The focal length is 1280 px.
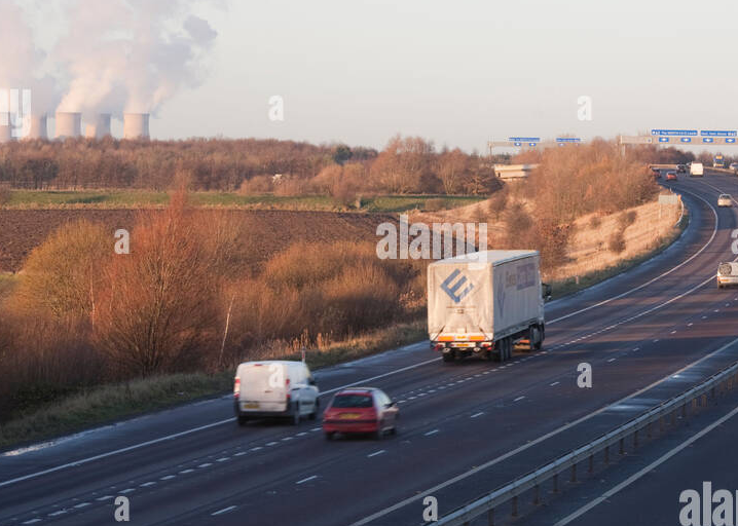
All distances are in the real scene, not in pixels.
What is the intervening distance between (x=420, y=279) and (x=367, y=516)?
177ft

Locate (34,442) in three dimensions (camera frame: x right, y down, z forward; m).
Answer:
(-8.09, 4.35, 31.44)

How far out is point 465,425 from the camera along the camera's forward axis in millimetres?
32181

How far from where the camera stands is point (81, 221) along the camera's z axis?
191ft

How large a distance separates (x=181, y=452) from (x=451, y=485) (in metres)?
7.59

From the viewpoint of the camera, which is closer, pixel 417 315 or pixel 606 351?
pixel 606 351

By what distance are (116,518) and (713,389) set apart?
2017cm

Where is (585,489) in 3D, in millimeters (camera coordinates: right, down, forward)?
(4151, 4350, 24377)

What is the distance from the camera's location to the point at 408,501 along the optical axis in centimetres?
2301

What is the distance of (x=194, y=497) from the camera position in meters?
23.9

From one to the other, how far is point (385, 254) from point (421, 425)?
1685 inches

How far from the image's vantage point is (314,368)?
147 ft

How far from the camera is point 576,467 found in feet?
85.7

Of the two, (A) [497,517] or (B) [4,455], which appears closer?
(A) [497,517]

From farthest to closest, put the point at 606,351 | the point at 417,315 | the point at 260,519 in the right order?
1. the point at 417,315
2. the point at 606,351
3. the point at 260,519

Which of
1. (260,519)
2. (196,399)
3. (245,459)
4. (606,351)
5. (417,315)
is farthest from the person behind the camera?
(417,315)

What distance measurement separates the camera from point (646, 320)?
57878 mm

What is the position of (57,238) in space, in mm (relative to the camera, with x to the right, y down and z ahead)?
(-13542, -1040, 56580)

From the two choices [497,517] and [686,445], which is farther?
[686,445]

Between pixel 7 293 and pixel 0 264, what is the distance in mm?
16173

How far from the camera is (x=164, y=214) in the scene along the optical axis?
50692 mm

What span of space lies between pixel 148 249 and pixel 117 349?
4054mm

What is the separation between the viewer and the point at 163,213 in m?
51.0
